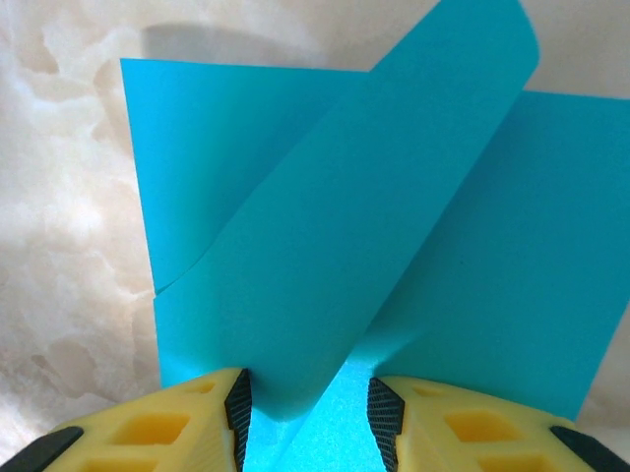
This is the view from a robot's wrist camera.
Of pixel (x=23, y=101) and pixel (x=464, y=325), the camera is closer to pixel (x=464, y=325).
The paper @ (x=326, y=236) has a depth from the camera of 77 millimeters.
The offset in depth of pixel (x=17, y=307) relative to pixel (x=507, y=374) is 69 millimeters.
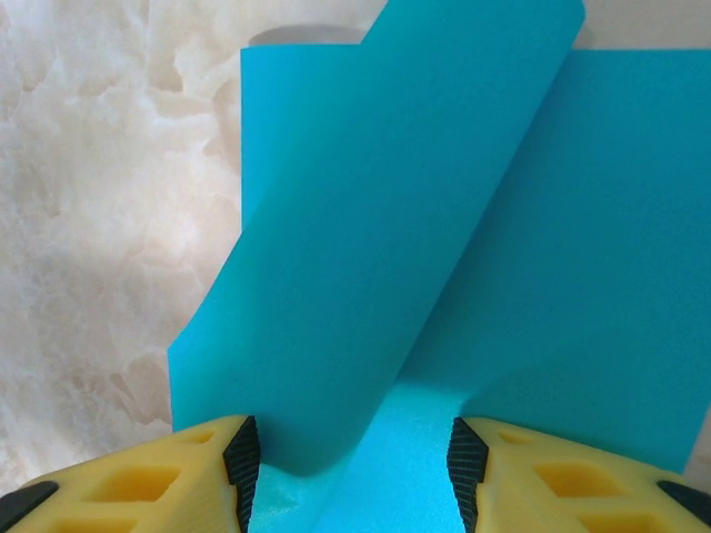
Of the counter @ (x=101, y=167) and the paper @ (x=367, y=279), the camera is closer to the paper.
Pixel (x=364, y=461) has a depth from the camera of 101 millimeters.
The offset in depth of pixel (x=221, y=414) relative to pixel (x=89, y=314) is -75 millimeters.
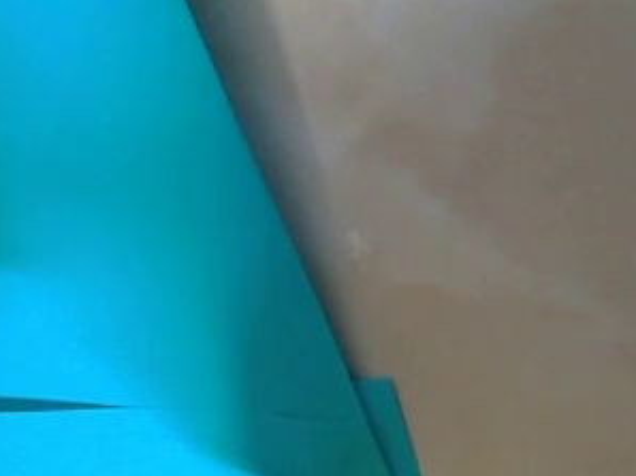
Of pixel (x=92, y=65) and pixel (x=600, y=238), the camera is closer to pixel (x=600, y=238).
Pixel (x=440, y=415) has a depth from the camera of 82 millimeters.
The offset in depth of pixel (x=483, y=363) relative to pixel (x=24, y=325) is -40 millimeters.
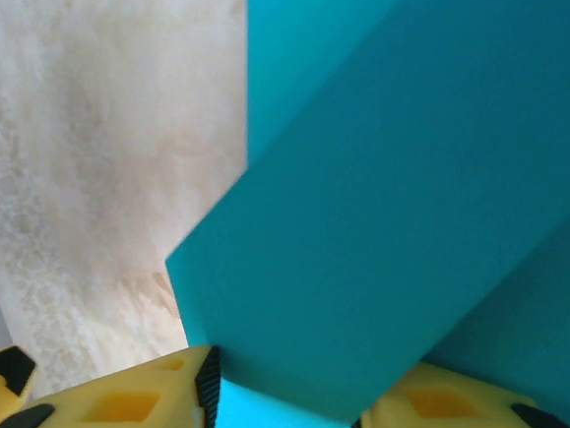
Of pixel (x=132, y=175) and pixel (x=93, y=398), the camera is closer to pixel (x=93, y=398).
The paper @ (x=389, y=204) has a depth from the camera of 61 millimeters.
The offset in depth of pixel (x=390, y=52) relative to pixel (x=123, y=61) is -69 millimeters.
